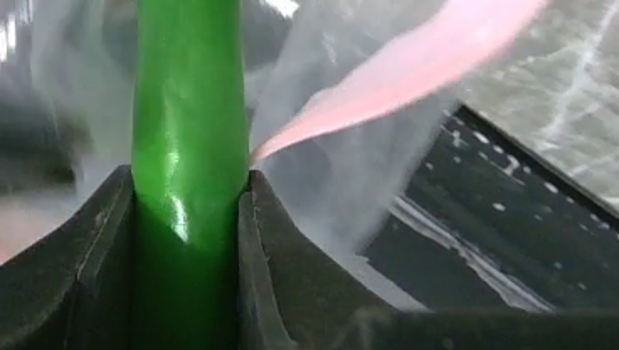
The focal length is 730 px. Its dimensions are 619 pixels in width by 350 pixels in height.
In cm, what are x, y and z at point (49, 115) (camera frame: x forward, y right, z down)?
(10.6, -3.9, -0.9)

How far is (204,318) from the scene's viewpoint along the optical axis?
0.378 feet

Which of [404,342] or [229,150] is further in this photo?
[229,150]

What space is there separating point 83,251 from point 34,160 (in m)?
0.018

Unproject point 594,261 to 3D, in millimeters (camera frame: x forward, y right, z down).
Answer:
(400, 144, 43)

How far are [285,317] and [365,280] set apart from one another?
396 mm

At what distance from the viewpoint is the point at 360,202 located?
1.448 ft

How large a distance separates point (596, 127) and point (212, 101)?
288mm

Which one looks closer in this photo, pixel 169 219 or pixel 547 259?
pixel 169 219

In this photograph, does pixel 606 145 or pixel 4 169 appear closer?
pixel 4 169

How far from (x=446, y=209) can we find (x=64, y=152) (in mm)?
333

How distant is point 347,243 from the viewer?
18.10 inches

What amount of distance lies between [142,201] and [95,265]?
2.8 centimetres

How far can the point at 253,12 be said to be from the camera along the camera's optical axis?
0.410 m

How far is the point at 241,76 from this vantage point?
0.417 feet

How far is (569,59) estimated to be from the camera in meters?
0.355

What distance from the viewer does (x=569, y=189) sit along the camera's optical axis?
388 millimetres

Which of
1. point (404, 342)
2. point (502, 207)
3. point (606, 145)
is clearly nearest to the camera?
point (404, 342)

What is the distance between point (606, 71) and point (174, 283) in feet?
0.953

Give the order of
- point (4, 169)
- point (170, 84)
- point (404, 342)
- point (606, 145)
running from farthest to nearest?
point (606, 145) → point (170, 84) → point (4, 169) → point (404, 342)

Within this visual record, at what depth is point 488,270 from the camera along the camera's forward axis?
42.8 cm

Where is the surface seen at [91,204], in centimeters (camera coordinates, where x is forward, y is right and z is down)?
(11.3, -3.4, 0.5)

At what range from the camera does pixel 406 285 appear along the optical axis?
45.7cm
